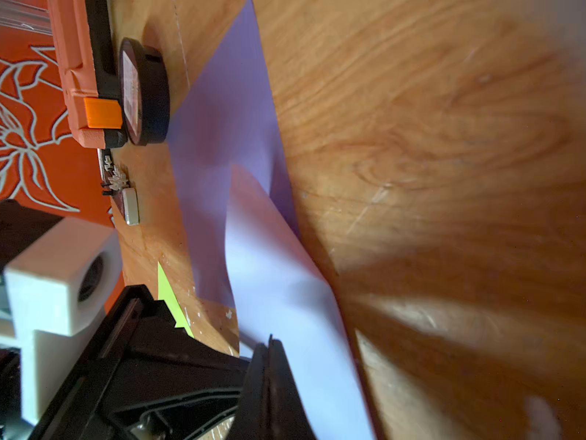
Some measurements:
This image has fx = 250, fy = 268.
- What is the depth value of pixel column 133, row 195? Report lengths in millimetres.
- About 348 mm.
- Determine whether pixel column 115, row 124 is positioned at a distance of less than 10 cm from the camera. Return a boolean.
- false
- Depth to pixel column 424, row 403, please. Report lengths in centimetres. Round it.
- Pixel column 424, row 403 sits about 8 cm away.
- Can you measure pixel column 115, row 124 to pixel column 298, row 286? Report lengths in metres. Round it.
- I'd say 0.36 m.
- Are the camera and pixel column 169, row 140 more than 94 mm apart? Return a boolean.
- true
